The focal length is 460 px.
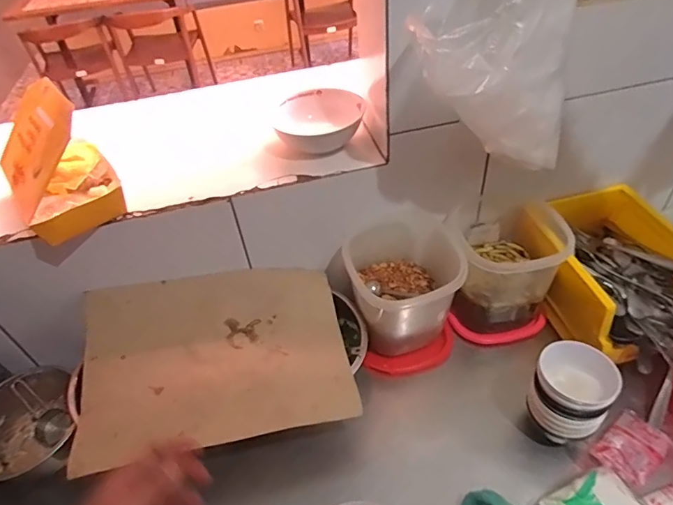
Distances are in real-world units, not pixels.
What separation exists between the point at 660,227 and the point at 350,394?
23.08 inches

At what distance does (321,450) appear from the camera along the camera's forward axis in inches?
25.99

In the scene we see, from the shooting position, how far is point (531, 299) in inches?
28.51

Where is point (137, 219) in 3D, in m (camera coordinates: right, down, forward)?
(-0.286, -0.048, 0.655)

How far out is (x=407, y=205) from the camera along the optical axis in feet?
2.393

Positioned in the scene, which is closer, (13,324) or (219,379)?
(219,379)

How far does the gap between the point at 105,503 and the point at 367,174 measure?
508 mm

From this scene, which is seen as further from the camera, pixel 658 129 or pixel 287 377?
pixel 658 129

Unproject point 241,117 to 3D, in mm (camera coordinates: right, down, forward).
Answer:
(-206, -292, 992)

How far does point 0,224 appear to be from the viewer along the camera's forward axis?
0.649 metres

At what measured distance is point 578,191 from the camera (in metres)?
0.797

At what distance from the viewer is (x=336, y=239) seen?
0.756 m

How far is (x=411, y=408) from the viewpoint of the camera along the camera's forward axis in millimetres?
717

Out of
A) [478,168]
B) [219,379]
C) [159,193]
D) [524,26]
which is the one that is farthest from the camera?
[159,193]

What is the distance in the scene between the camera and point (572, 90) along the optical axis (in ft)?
2.162

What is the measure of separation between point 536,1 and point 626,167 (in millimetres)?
434

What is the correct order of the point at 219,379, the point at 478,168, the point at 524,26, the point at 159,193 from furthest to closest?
the point at 159,193 > the point at 478,168 > the point at 219,379 > the point at 524,26

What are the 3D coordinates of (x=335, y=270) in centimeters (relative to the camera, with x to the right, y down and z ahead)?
(-0.3, 3.2, 79.8)

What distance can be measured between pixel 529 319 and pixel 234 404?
1.672ft

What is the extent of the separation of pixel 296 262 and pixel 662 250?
0.610 metres

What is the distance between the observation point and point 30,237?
638 millimetres

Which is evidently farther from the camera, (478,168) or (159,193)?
(159,193)

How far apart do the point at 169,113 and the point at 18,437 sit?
66.4 centimetres
